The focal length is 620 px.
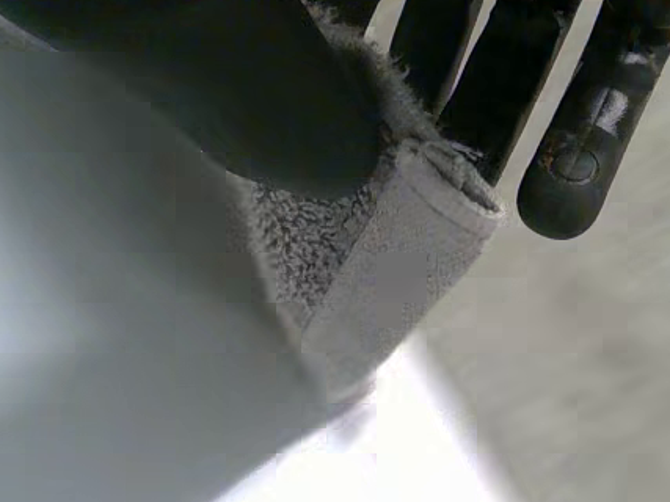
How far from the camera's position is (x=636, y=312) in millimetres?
522

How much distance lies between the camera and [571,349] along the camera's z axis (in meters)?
0.55

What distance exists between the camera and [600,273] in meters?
0.53

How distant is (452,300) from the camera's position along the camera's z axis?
0.59m

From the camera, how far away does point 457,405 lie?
589 millimetres

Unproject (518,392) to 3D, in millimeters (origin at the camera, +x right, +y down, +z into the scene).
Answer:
(169, 130, 566)

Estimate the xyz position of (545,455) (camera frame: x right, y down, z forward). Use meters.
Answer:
(0.191, 0.186, 0.559)

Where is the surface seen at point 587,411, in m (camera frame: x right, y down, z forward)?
(0.225, 0.143, 0.542)

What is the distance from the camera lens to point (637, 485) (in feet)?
1.74

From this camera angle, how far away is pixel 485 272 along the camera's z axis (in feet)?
1.88

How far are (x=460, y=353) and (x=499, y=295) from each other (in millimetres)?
67

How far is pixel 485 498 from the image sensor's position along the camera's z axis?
1.911 ft

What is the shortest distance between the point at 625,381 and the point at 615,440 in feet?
0.17

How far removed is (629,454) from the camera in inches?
20.85

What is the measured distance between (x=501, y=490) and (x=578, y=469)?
7.4 cm
